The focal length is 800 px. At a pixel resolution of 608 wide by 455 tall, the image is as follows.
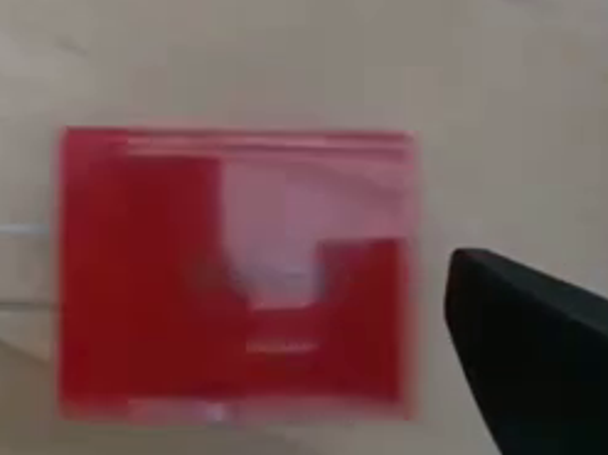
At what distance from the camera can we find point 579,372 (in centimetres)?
9.0

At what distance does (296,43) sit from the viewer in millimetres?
152

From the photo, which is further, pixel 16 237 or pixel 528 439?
pixel 16 237

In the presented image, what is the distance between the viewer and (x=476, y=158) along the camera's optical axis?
0.524 feet

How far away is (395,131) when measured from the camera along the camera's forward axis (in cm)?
15.6

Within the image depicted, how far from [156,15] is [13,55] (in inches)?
1.10

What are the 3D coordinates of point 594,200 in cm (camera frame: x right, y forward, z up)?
(5.3, 16.5, 0.6)

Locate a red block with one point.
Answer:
(237, 271)

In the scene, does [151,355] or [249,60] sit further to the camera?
[249,60]

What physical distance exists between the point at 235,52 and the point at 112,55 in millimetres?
23

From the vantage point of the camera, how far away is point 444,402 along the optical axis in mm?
160

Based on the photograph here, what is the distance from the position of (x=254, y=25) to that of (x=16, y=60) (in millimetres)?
45

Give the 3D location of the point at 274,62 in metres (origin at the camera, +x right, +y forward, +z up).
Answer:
(-0.006, 0.151, 0.031)

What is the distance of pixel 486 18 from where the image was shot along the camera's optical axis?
0.522ft

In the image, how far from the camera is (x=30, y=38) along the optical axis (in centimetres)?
14.1

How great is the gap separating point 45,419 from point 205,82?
0.227 ft

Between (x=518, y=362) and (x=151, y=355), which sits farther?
(x=151, y=355)

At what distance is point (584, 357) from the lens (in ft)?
0.293
